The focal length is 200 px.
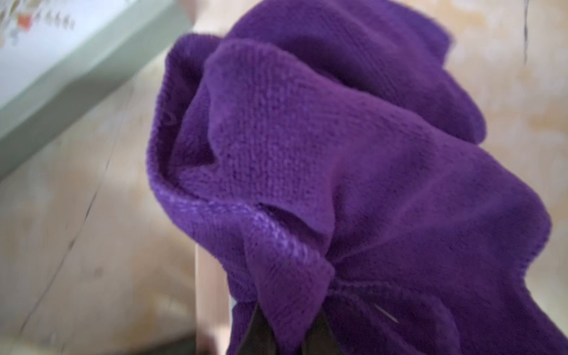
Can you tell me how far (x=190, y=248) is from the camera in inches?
4.99

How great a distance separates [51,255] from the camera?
0.427 ft

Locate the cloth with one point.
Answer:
(307,154)

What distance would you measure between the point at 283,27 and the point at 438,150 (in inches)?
2.64

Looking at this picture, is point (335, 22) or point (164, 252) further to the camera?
point (164, 252)

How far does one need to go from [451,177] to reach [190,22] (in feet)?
0.563

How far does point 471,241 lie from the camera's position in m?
0.092

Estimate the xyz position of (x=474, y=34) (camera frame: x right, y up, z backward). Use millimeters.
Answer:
(122, 84, -127)

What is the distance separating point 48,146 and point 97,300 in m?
0.102

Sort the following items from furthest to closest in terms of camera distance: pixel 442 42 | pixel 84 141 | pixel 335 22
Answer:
pixel 84 141
pixel 442 42
pixel 335 22

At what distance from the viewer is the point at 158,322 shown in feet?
0.412

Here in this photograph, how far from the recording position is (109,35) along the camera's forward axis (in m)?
0.117

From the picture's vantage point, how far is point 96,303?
0.127 meters

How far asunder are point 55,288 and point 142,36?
6.32 inches

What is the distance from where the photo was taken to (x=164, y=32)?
0.425 feet

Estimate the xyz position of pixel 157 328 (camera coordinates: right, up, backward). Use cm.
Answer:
(-8.0, -9.0, -12.5)

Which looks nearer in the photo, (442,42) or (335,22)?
(335,22)

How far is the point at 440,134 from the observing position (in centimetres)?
7.3
